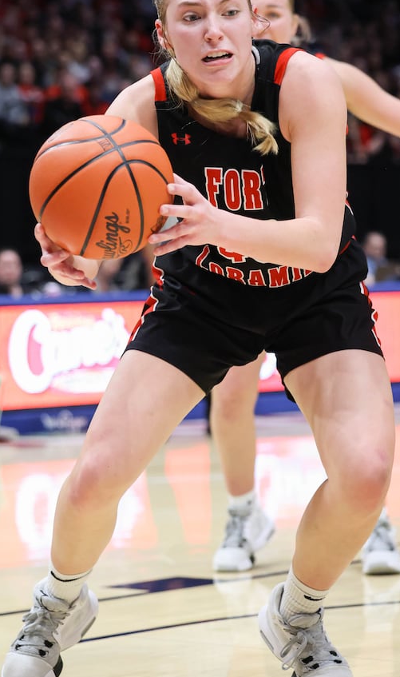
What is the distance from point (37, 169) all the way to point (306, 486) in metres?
4.02

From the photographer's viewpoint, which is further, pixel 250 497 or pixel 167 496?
pixel 167 496

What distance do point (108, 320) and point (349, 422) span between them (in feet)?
20.5

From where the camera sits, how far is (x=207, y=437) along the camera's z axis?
869 centimetres

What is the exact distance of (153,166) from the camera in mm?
2565

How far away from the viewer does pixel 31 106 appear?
12064mm

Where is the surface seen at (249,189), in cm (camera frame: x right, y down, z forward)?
(12, -37, 290)

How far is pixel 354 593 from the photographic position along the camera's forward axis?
3987mm

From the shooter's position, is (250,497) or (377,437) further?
(250,497)

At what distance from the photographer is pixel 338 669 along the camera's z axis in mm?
2882

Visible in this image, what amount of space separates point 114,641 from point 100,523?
2.42ft

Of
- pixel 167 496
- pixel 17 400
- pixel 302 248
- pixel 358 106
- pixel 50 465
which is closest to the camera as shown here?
pixel 302 248

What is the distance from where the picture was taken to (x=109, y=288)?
35.0ft

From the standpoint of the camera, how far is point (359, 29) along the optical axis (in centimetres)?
1734

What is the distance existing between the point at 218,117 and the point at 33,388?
606 centimetres

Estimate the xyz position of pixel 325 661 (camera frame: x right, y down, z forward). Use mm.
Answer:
(314, 808, 2917)

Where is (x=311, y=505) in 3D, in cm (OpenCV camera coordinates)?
(28, 42, 291)

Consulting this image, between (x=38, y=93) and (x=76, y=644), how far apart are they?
9580mm

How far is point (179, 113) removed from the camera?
2.96m

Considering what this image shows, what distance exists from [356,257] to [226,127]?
522 millimetres

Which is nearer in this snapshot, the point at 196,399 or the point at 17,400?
the point at 196,399

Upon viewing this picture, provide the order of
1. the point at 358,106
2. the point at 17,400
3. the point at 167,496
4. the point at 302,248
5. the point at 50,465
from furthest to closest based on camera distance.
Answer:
1. the point at 17,400
2. the point at 50,465
3. the point at 167,496
4. the point at 358,106
5. the point at 302,248

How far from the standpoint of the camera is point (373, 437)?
2776mm
